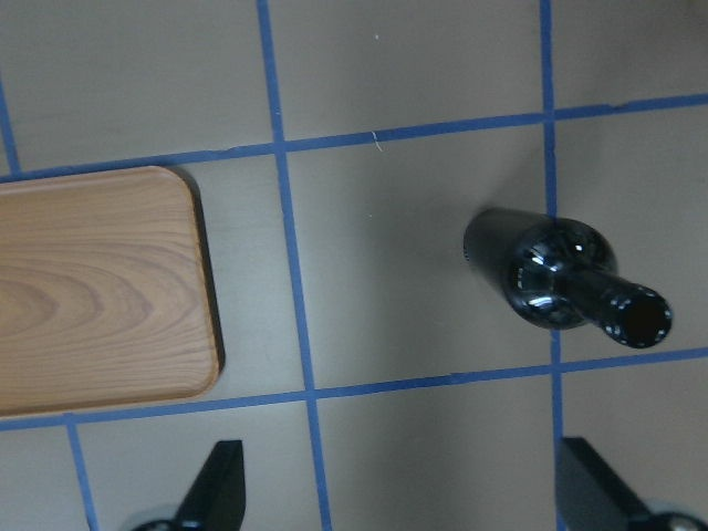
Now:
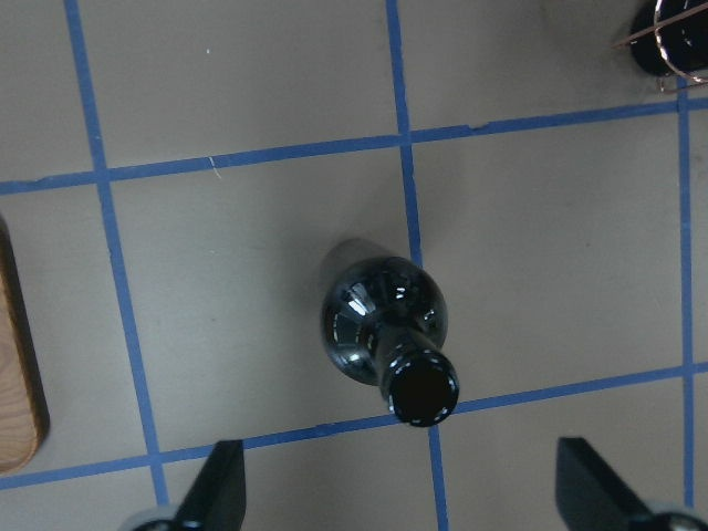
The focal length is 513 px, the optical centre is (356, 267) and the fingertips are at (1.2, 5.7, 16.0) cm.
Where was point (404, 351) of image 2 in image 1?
[620, 291]
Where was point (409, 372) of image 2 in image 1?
[632, 307]
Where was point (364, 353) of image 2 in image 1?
[557, 297]
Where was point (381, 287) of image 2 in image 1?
[562, 245]
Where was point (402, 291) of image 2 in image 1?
[579, 248]
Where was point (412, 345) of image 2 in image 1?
[621, 287]
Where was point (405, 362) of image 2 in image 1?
[624, 299]
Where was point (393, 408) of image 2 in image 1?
[618, 336]
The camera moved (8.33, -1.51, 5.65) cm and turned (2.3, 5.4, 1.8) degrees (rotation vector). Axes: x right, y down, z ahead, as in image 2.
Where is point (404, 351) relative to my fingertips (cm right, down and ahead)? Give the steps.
Match in image 1: (620, 291)
Lens distortion: small
Without the rotation = (620, 291) rotated by (-2.3, -5.4, -1.8) degrees = (563, 303)
Shift in x = 563 - 404 = 159 px
Pixels from centre = 563 - 356 = 207 px
Depth = (focal length * move right - pixels from centre * move ahead) / shift = (513 * 8.33 - 207 * 5.65) / 159 = (4273.29 - 1169.55) / 159 = 3103.74 / 159 = 19.5 cm
Right of the camera = (x - centre x) * depth / focal length = (404 - 356) * 19.5 / 513 = 1.8 cm
Down from the camera = (y - centre y) * depth / focal length = (351 - 267) * 19.5 / 513 = 3.2 cm
From the fingertips = (right, down, depth) - fingertips = (1.8, 3.2, 19.5) - (1.2, 5.7, 16.0) = (0.6, -2.5, 3.5) cm
If I closed now, would that point be between the fingertips? no
